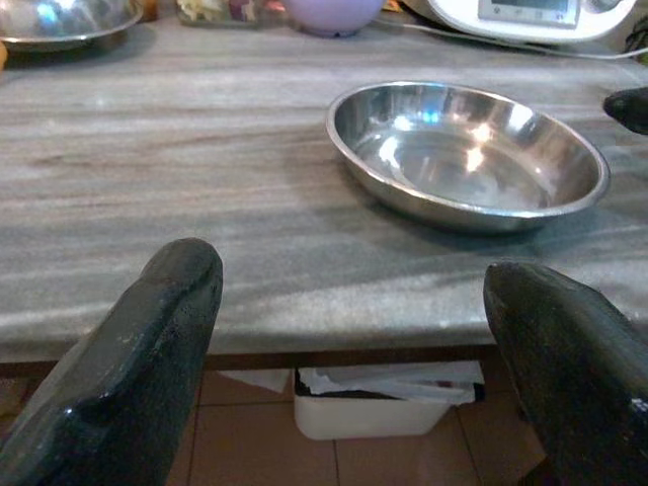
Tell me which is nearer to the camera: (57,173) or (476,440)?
(57,173)

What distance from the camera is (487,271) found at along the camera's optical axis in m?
0.104

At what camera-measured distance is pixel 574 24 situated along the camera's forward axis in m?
0.471

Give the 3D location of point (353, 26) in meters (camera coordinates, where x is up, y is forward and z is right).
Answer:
(0.238, 0.453, 0.029)

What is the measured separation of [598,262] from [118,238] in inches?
8.85

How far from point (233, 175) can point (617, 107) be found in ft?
0.728

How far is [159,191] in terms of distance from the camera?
0.691 ft

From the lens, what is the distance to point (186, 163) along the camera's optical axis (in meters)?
0.232

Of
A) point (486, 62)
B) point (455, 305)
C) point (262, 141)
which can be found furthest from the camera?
point (486, 62)

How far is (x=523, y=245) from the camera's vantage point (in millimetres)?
204

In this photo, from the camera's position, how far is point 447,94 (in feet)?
0.936

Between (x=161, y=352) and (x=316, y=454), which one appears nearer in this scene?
(x=161, y=352)

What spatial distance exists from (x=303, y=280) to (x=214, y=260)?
0.270ft

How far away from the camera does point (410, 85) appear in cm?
28.1

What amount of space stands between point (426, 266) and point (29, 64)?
13.08 inches

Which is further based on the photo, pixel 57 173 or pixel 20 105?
pixel 20 105

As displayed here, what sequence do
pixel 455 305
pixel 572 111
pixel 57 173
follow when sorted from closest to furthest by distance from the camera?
1. pixel 455 305
2. pixel 57 173
3. pixel 572 111

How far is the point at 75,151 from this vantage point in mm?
232

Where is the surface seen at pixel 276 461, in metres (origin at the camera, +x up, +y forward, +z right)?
(-0.424, 0.798, -0.099)

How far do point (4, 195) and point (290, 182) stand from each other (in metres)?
0.138

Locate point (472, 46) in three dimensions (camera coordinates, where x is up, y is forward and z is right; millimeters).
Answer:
(222, 462, 163)

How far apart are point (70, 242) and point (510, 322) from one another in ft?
0.578

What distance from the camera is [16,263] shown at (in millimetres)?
166
